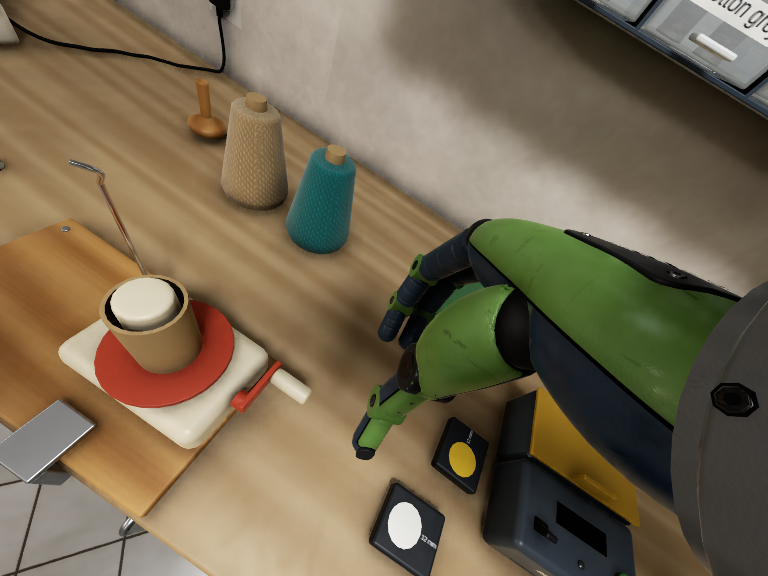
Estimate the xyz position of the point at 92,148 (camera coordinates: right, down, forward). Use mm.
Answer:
(-424, -203, 421)

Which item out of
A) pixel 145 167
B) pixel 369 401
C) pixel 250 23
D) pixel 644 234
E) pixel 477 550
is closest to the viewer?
pixel 369 401

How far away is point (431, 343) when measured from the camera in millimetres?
98

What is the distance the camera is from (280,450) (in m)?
0.296

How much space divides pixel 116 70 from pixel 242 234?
0.443 m

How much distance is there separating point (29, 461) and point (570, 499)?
1.600 feet

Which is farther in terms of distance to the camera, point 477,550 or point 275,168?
point 275,168

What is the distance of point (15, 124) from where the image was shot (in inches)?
15.72

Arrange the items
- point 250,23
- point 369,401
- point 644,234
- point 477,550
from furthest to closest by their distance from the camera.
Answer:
point 250,23 > point 644,234 > point 477,550 > point 369,401

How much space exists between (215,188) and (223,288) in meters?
0.191

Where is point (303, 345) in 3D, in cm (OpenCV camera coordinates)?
(-10.2, 7.3, 36.5)

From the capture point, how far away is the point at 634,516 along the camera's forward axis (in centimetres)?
31.7

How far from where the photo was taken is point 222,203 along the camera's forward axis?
0.447m

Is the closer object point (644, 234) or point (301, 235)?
point (301, 235)

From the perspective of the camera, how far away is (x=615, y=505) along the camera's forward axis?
0.317m

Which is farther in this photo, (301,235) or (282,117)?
(282,117)

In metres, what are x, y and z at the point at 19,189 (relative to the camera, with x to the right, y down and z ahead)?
(-0.443, -0.120, 0.352)

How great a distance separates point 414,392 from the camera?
0.117 meters

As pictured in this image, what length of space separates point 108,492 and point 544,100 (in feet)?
2.221

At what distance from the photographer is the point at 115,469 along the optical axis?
0.238m

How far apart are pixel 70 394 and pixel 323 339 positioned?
23.4 centimetres

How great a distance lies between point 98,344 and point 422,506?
335 mm

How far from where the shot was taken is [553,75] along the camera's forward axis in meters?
0.418
